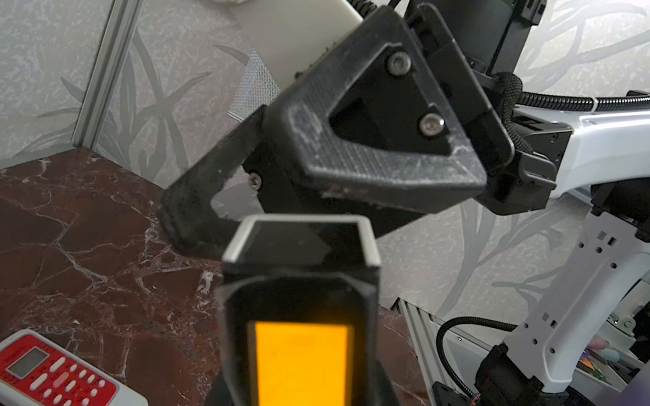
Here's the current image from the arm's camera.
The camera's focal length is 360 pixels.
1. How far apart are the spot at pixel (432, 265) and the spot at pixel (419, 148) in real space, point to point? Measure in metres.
0.710m
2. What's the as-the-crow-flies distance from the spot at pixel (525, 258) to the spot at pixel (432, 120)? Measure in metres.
0.775m
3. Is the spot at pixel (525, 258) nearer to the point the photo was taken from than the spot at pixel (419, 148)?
no
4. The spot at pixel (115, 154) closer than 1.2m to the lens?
yes
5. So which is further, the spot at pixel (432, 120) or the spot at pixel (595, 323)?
the spot at pixel (595, 323)
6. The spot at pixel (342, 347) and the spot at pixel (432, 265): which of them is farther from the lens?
the spot at pixel (432, 265)
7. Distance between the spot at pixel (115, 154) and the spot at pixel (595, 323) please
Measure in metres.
0.820m
